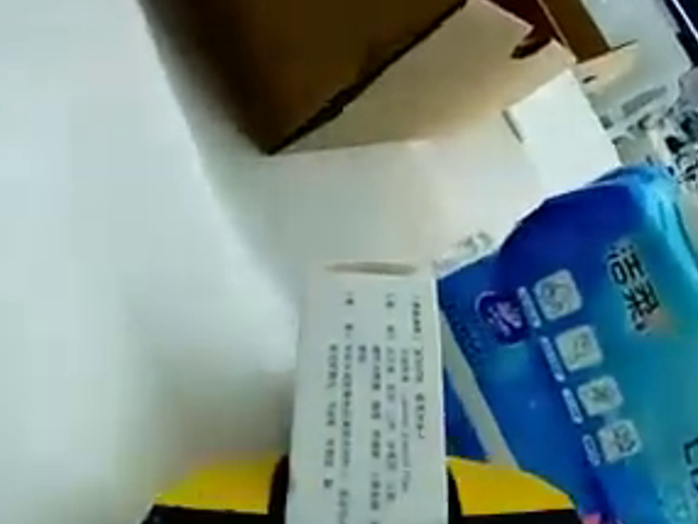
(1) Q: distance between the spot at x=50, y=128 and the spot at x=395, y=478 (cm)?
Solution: 12.4
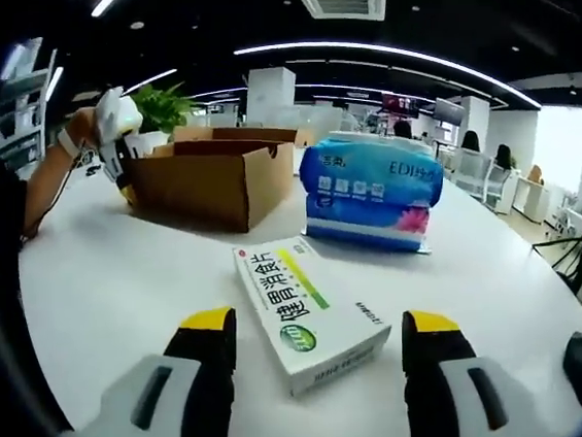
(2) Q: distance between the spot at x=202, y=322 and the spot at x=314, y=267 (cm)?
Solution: 8.7
